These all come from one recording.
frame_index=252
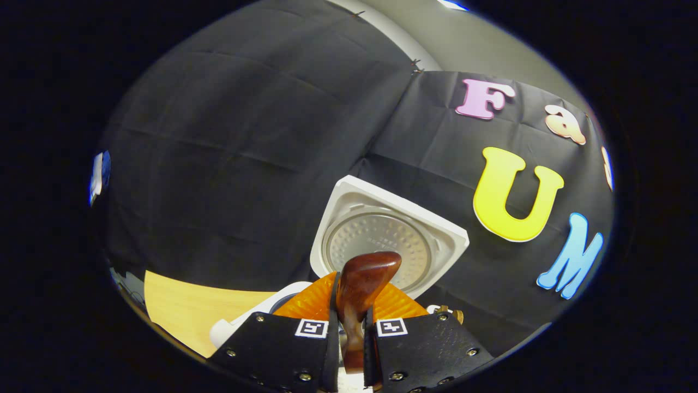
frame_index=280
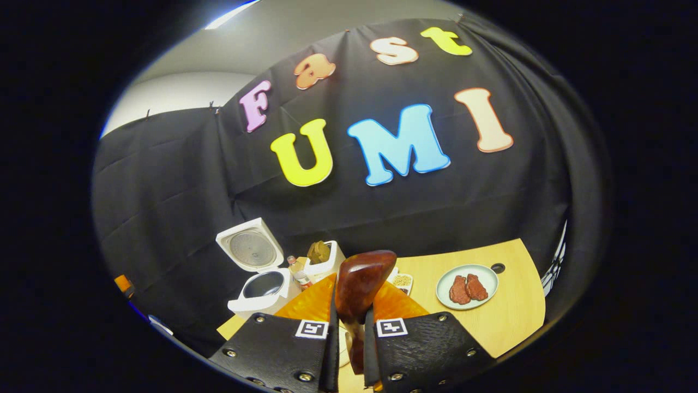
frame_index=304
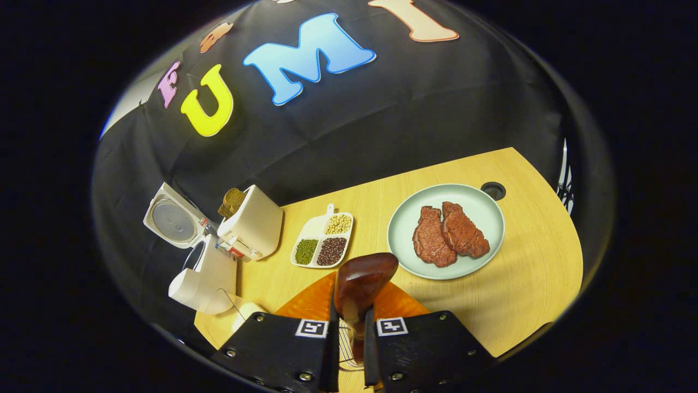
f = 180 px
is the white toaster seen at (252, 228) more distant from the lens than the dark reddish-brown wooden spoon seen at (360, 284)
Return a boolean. true
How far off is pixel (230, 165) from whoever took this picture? 22.6 in
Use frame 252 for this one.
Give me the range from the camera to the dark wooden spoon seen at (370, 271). 3.1 in
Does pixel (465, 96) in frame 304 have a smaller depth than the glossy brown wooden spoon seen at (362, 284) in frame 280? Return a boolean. false
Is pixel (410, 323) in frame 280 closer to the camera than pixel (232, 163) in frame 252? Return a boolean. true
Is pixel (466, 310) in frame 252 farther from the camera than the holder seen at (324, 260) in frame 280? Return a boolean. false
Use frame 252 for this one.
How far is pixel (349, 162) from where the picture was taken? 28.5 in
